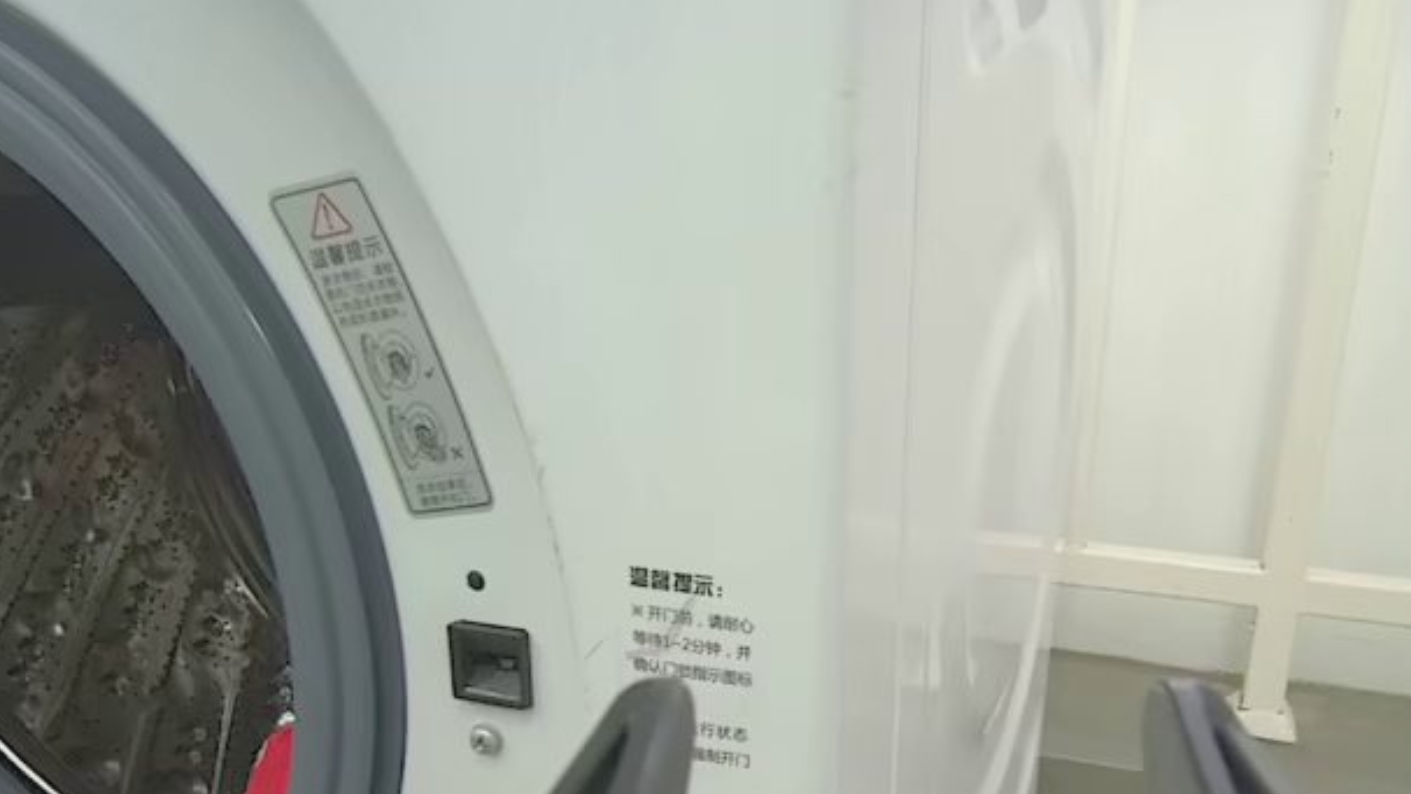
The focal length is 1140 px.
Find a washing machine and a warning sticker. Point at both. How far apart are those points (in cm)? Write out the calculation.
Washing machine: pixel (245, 164), depth ≈ 26.8 cm
Warning sticker: pixel (329, 217), depth ≈ 26.7 cm
Difference across the image ≈ 2.5 cm
Depth difference = 26.8 - 26.7 = 0.1 cm
Straight-line distance = √(difference across the image² + depth difference²) = √(2.5² + 0.1²) = 2.5 cm
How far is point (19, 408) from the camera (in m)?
0.574
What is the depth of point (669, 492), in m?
0.243
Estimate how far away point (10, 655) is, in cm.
53.6
